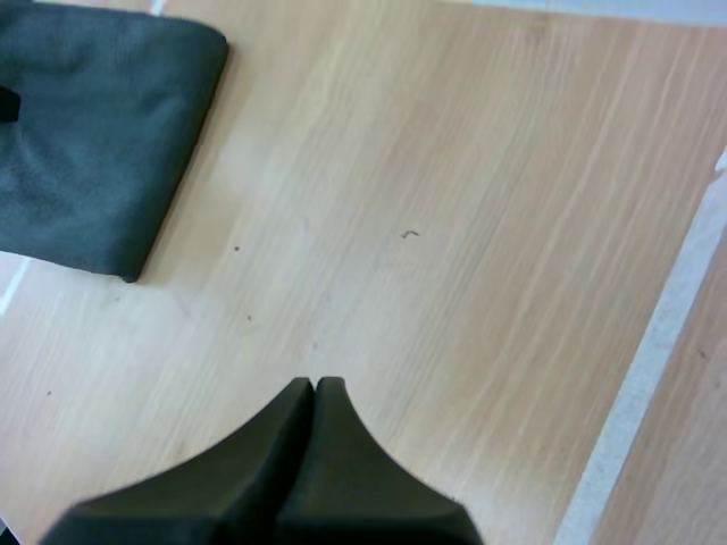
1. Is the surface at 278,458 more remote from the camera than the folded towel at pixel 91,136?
nope
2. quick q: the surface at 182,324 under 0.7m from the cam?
yep
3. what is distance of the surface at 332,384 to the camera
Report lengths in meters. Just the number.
0.113
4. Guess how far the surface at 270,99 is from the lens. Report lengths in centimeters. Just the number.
31.3
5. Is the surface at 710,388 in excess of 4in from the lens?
yep
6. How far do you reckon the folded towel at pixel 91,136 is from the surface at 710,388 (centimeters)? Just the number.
42.2
